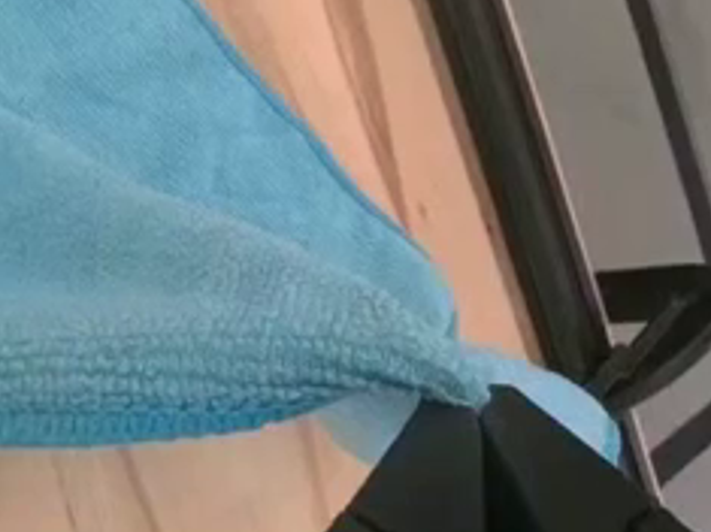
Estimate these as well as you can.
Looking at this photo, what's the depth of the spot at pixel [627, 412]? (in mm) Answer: Roughly 380 mm.
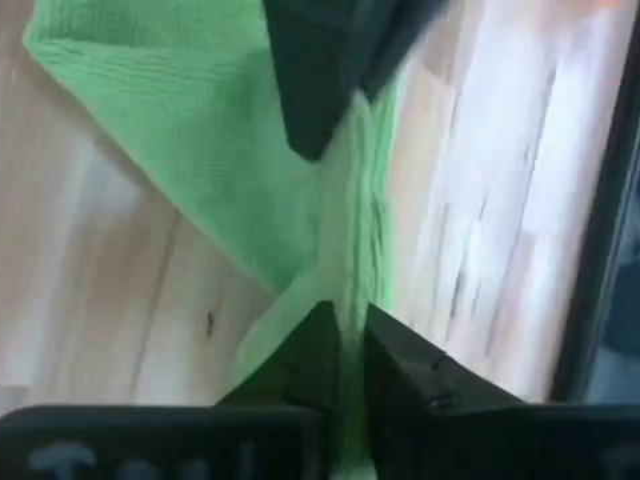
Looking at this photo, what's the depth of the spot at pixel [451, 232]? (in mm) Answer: Roughly 256 mm.
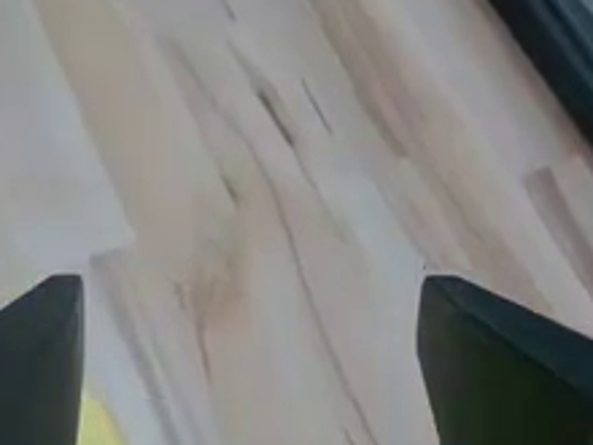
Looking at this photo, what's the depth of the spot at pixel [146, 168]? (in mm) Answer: Roughly 341 mm.
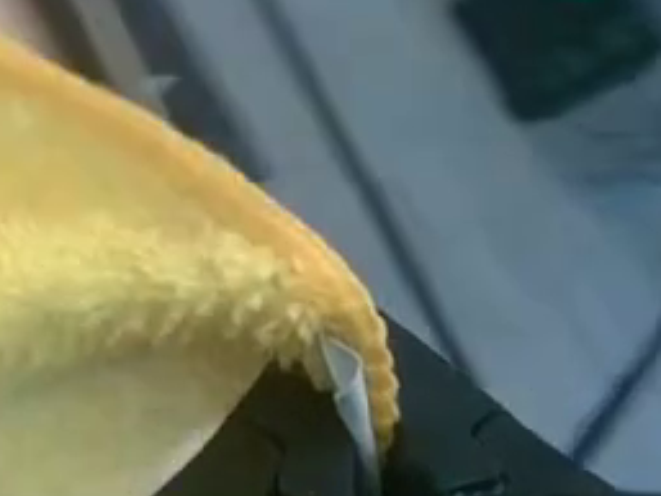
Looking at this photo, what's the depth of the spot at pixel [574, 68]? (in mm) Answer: Roughly 2592 mm.
